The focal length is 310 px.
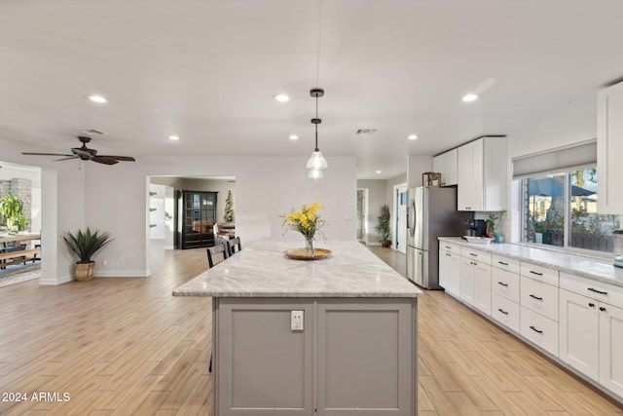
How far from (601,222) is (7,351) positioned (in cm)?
587

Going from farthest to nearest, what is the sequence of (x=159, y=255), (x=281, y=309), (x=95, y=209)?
(x=159, y=255)
(x=95, y=209)
(x=281, y=309)

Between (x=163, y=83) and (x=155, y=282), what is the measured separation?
14.1 feet

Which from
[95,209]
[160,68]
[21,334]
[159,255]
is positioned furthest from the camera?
[159,255]

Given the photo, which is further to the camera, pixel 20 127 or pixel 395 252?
pixel 395 252

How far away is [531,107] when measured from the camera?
309 cm

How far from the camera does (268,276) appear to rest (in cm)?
217

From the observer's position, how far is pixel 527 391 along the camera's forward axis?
233 centimetres

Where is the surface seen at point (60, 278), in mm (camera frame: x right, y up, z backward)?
(-4498, -1258, -5562)

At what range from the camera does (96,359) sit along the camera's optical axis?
2.81 meters

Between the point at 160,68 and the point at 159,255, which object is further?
the point at 159,255

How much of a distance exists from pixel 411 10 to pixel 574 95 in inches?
85.2

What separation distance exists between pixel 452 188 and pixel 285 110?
321 centimetres

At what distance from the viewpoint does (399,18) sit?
1667 millimetres

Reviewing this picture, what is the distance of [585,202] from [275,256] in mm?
3225

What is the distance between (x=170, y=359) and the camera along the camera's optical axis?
110 inches

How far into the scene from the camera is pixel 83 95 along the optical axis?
2.81m

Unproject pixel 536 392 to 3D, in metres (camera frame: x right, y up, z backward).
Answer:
(1.68, -1.37, -2.31)

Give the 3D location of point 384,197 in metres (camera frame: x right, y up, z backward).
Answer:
(2.49, 0.37, -10.62)

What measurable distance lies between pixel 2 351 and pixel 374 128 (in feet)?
14.9

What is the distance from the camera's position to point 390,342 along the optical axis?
1.87 metres

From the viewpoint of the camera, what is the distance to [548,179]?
370 cm

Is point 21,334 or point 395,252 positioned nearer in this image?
point 21,334
